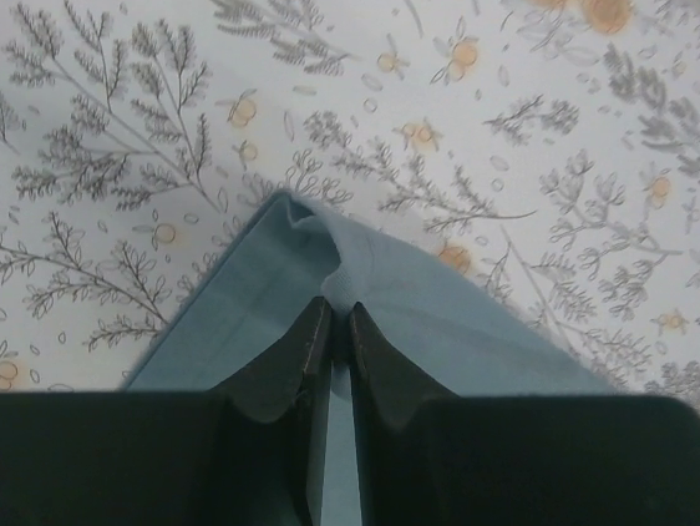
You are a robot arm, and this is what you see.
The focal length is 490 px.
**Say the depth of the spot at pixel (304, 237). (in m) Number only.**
0.228

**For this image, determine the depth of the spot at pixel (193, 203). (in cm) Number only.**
22.8

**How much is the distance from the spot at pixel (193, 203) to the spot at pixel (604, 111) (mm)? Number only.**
225

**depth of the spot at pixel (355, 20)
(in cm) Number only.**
23.5

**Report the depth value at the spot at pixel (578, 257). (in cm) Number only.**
27.2

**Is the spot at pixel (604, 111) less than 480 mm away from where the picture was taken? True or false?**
true

